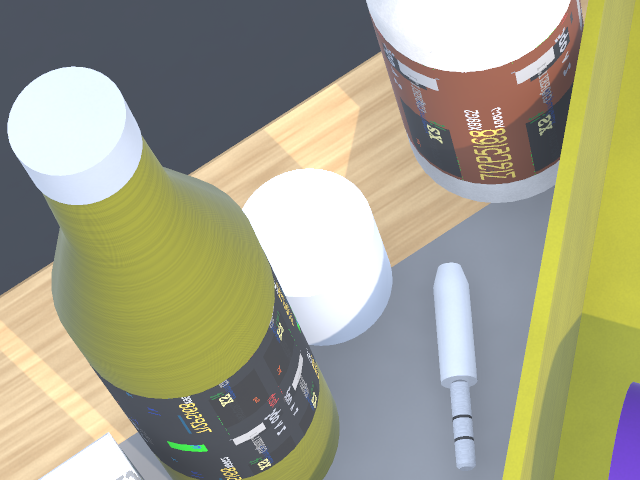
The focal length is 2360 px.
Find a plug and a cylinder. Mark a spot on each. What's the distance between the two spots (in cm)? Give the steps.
Plug: at (456, 355), depth: about 77.3 cm
Cylinder: at (323, 252), depth: about 76.2 cm
Difference across the image: about 5.5 cm
Depth difference = 77.3 - 76.2 = 1.1 cm
Straight-line distance = sqrt(difference across the image^2 + depth difference^2) = sqrt(5.5^2 + 1.1^2) = 5.6 cm
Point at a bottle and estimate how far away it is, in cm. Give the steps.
Pixel: (170, 294)
Edges: (68, 332), (258, 240)
Span in pixels = sqrt((258 - 68)^2 + (332 - 240)^2) = 211 px
Physical span: about 5.9 cm
Distance = focal length * physical span / span in pixels = 2360 * 5.9 / 211 = 66.0 cm
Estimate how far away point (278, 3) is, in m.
1.414
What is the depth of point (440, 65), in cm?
72.0
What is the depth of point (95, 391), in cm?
80.3
